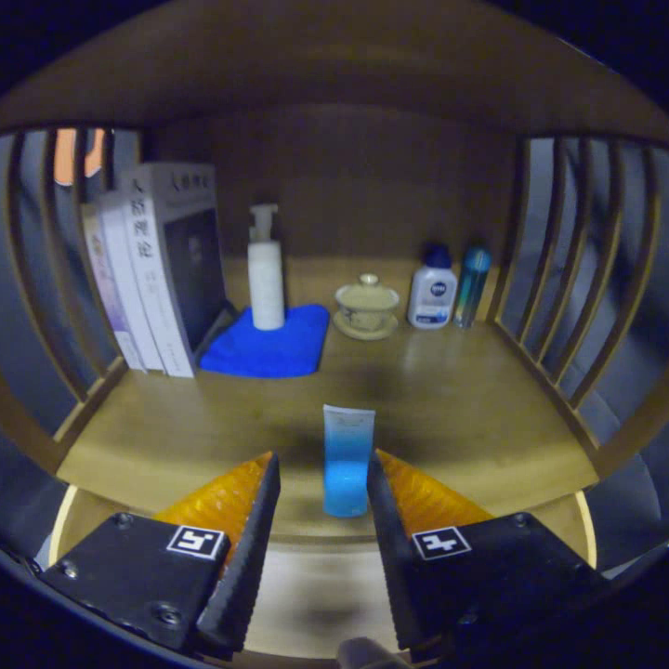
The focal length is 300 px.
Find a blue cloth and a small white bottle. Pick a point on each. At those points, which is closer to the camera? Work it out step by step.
Blue cloth: at (262, 354), depth ≈ 33.3 cm
Small white bottle: at (431, 295), depth ≈ 38.6 cm
Compare the depths: 33.3 < 38.6
Closer: blue cloth
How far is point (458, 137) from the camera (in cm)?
27.9
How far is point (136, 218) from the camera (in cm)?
20.6
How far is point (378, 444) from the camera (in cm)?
24.0
